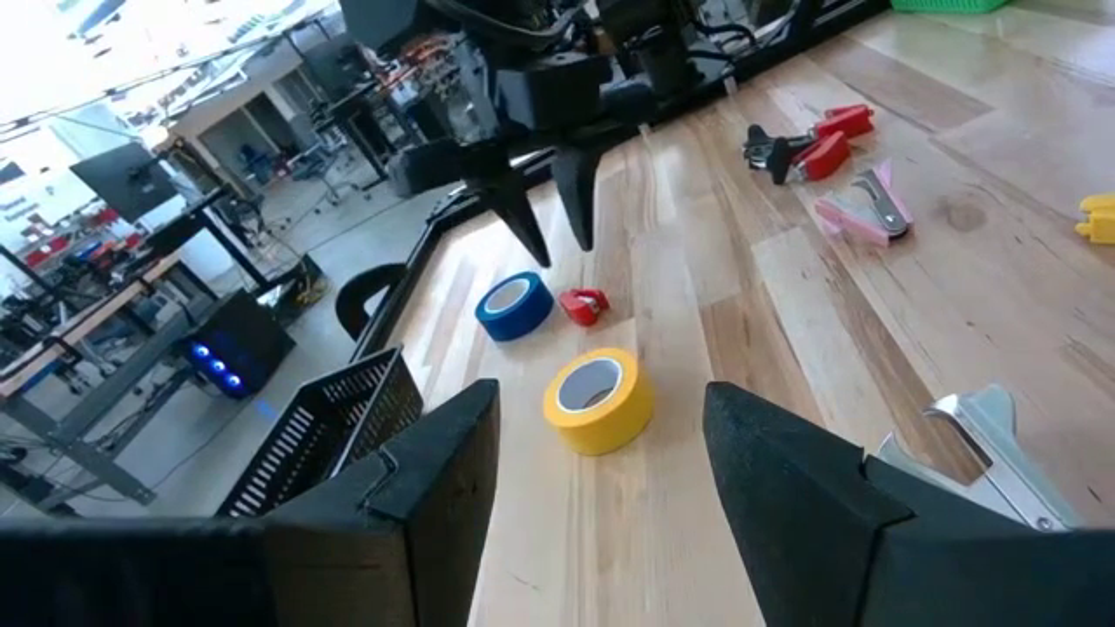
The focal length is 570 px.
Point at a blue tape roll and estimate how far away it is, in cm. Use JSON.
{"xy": [513, 310], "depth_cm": 44.6}
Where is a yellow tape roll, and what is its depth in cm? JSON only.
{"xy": [598, 406], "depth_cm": 30.3}
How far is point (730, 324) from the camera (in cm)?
34.0
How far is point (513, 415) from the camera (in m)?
0.380
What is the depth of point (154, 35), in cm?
410.7
